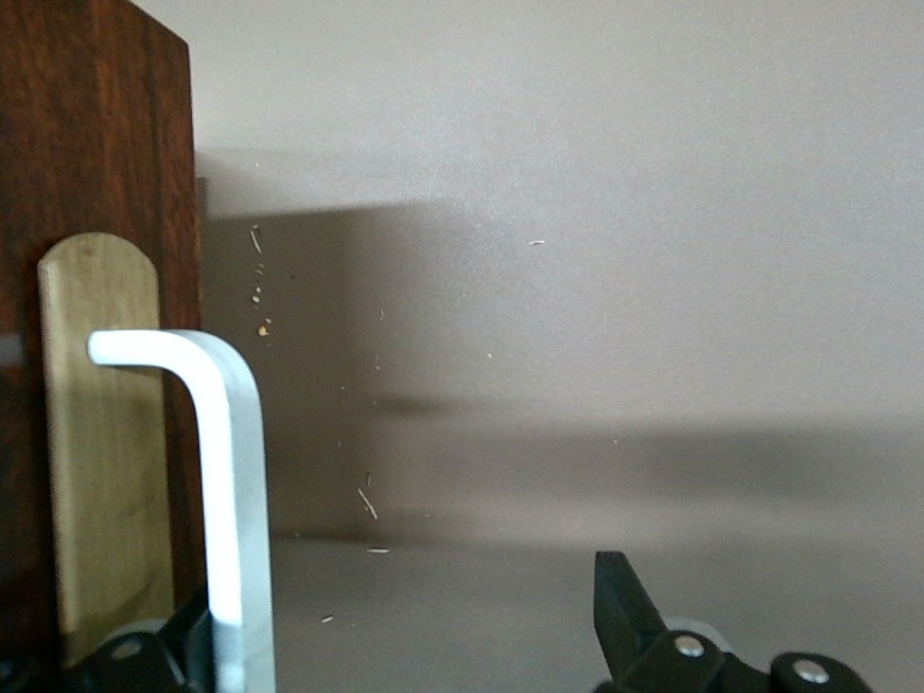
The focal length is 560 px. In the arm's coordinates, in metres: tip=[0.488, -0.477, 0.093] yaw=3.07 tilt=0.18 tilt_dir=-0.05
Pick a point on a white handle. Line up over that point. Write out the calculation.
White handle: pixel (217, 374)
Spot straight below the gripper: (484, 464)
Error right in the image ≈ -0.029 m
Error up in the image ≈ 0.063 m
Image right, in the arm's axes = (cos(yaw), sin(yaw)) = (cos(3.07), sin(3.07)) = (-0.997, 0.072)
Image up, in the arm's axes = (-sin(yaw), cos(yaw)) = (-0.072, -0.997)
Move = error right · image right + error up · image up = -0.029 · (-0.997, 0.072) + 0.063 · (-0.072, -0.997) = (0.024, -0.065) m
New position = tip + move = (0.488, -0.477) + (0.024, -0.065) = (0.512, -0.542) m
Length of the move = √(0.024² + (-0.065)²) = 0.069 m
Lined up to begin with (within 0.02 m)? 0.069 ≥ 0.02, so no
